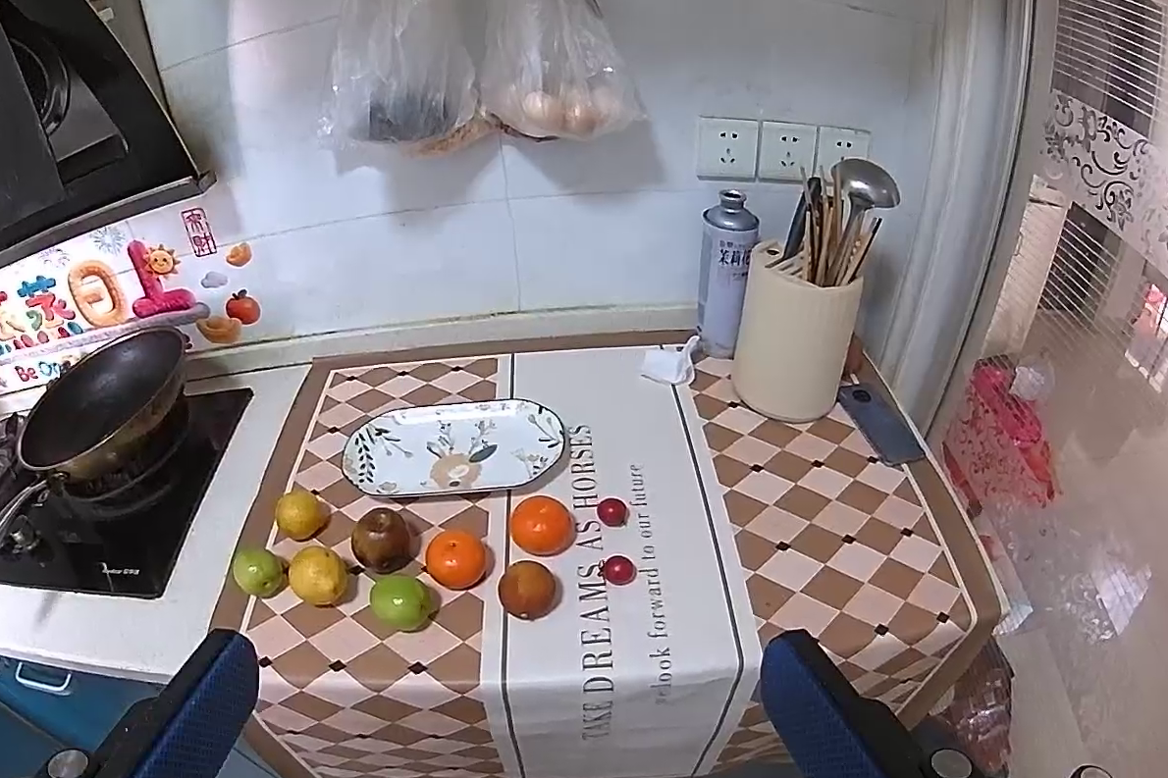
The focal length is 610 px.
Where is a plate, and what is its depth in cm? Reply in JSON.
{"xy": [477, 446], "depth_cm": 76.4}
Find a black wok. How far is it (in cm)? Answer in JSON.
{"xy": [96, 416], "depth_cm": 80.3}
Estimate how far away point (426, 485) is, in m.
0.723
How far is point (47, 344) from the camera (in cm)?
92.1
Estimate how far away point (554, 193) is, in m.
0.776
